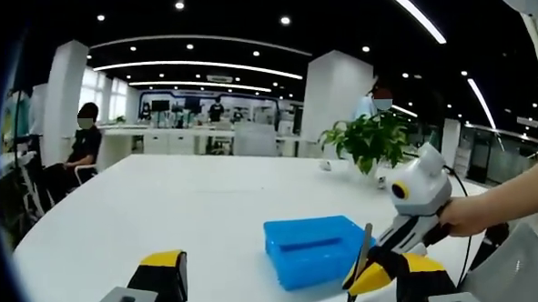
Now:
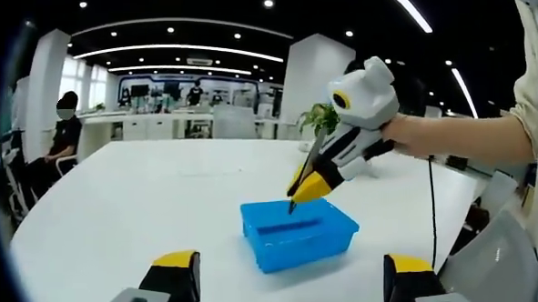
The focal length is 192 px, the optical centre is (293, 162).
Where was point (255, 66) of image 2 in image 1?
[275, 84]
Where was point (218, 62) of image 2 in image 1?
[237, 79]
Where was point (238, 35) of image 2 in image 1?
[256, 53]
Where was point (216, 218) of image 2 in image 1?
[237, 235]
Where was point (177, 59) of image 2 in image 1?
[198, 76]
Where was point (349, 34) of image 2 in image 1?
[365, 49]
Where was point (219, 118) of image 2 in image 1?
[240, 135]
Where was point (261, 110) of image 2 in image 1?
[282, 127]
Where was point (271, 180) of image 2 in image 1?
[294, 199]
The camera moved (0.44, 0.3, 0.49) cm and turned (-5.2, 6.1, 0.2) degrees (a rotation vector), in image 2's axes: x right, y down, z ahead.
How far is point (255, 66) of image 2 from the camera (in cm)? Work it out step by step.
In image 1: (275, 84)
Lens distortion: too large to triangulate
Depth by eye ≈ 472.9 cm
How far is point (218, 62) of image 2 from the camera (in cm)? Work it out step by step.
In image 1: (237, 79)
Lens distortion: too large to triangulate
Depth by eye ≈ 436.1 cm
